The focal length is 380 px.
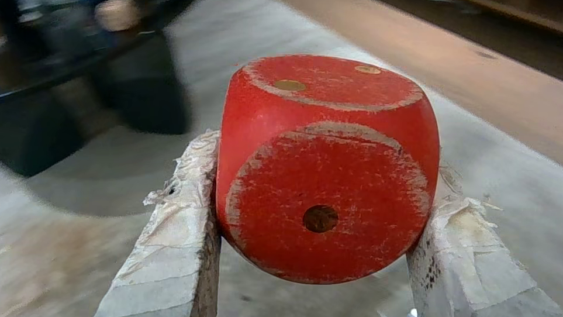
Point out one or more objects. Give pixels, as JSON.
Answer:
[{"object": "red die", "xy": [327, 168]}]

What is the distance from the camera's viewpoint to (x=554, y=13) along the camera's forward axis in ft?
3.709

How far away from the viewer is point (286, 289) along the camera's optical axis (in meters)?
0.783

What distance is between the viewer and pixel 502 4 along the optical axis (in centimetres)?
123.9

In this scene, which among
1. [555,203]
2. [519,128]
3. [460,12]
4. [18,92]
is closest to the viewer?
[18,92]

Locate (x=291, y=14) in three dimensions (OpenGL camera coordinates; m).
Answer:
(0.042, 0.660, -1.734)

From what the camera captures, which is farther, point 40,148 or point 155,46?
point 40,148

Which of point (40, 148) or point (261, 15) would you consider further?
point (261, 15)

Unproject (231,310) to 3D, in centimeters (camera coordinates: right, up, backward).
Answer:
(-10.4, -31.5, -76.6)

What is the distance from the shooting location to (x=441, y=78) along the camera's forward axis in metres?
1.248

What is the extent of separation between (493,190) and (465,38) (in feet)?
2.422

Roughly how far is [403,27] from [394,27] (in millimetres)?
37

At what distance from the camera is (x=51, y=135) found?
1.136 metres

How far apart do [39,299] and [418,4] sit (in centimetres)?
170.6

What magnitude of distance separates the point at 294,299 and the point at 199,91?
0.890 m

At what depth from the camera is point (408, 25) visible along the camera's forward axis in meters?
1.527

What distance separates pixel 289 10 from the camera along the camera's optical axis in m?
1.765

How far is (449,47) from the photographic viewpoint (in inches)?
54.03
